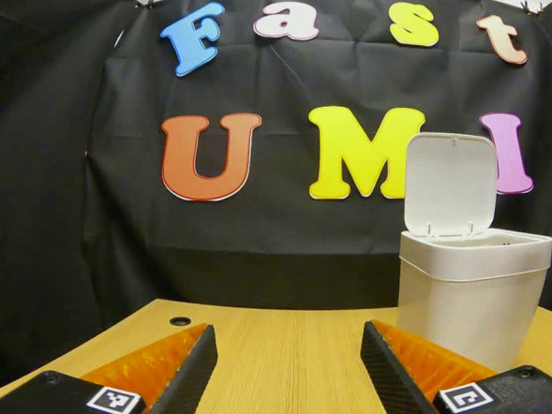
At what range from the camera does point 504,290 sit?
0.844 feet

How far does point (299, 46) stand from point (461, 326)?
0.900 metres

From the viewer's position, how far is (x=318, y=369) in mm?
430

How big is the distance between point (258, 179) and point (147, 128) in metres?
0.373

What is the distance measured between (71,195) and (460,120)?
117.3 cm

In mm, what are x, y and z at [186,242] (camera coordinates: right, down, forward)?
(-234, 103, 749)

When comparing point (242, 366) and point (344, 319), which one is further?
point (344, 319)

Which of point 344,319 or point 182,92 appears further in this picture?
point 182,92

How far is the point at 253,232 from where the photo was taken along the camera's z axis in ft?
2.456

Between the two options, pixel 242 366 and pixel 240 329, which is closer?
pixel 242 366

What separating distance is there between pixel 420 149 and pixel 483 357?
1.207ft

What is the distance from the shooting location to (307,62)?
79.1cm

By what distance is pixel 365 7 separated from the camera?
0.787m

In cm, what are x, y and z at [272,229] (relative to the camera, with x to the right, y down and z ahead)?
(-1.0, 6.3, 74.9)

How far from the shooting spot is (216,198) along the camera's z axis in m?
0.767

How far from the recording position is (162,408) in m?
0.072

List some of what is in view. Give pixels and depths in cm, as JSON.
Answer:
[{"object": "bin", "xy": [471, 290], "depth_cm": 26.6}, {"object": "wooden desktop", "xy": [285, 405], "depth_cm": 33.2}]

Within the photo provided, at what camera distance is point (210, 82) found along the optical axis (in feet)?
2.624
